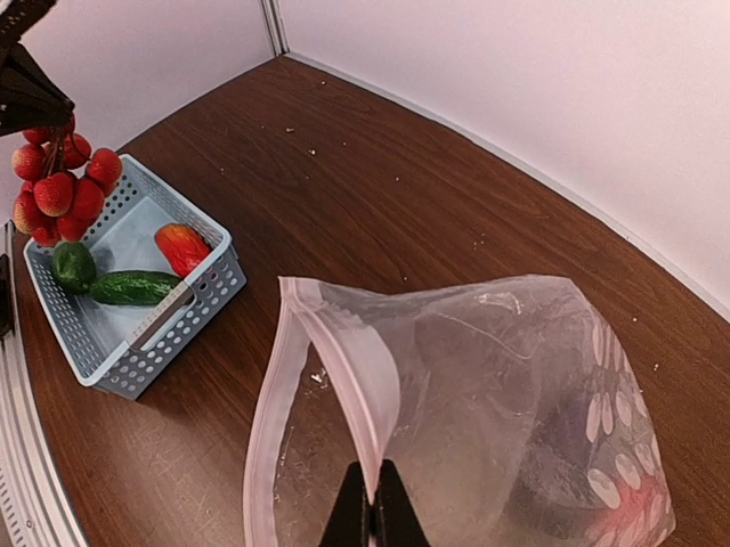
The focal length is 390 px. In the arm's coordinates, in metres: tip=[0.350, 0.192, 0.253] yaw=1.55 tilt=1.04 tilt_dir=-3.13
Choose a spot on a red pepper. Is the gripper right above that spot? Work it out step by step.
Red pepper: pixel (184, 247)
Where the gripper would land: (394, 502)
Offset right in the image ≈ -0.225 m
Offset up in the image ≈ 0.250 m
Image right, in the arm's axes = (cos(yaw), sin(yaw)) = (cos(1.55), sin(1.55)) = (0.021, 1.000)
Image up, in the arm's axes = (-sin(yaw), cos(yaw)) = (-1.000, 0.021)
Move = offset right · image right + offset up · image up = -0.225 · (0.021, 1.000) + 0.250 · (-1.000, 0.021) = (-0.255, -0.220) m
Goal = tip + move = (0.350, 0.192) + (-0.255, -0.220) = (0.095, -0.028) m
Length of the move = √((-0.255)² + (-0.220)²) = 0.337 m
Lined up (within 0.02 m)? 0.337 ≥ 0.02, so no
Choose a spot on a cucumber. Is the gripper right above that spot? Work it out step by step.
Cucumber: pixel (132, 287)
Where the gripper would land: (394, 502)
Offset right in the image ≈ -0.286 m
Offset up in the image ≈ 0.203 m
Image right, in the arm's axes = (cos(yaw), sin(yaw)) = (cos(1.55), sin(1.55)) = (0.021, 1.000)
Image up, in the arm's axes = (-sin(yaw), cos(yaw)) = (-1.000, 0.021)
Move = offset right · image right + offset up · image up = -0.286 · (0.021, 1.000) + 0.203 · (-1.000, 0.021) = (-0.209, -0.282) m
Goal = tip + move = (0.350, 0.192) + (-0.209, -0.282) = (0.141, -0.090) m
Length of the move = √((-0.209)² + (-0.282)²) = 0.351 m
Lined up (within 0.02 m)? 0.351 ≥ 0.02, so no
